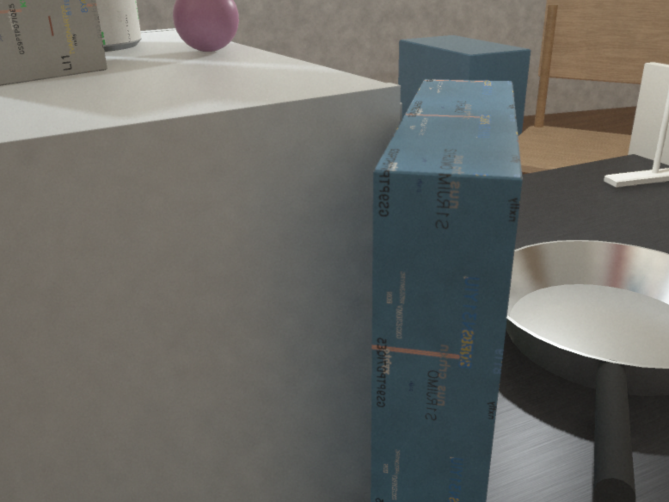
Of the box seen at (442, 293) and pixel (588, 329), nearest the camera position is the box seen at (442, 293).
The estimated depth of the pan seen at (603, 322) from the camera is 25 inches.
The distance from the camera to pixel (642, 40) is 70 inches.
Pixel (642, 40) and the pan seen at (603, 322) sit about 58 inches from each other.
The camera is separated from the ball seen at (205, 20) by 16 inches.
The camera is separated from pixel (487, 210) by 9 inches.
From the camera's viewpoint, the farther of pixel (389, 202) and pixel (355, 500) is pixel (355, 500).
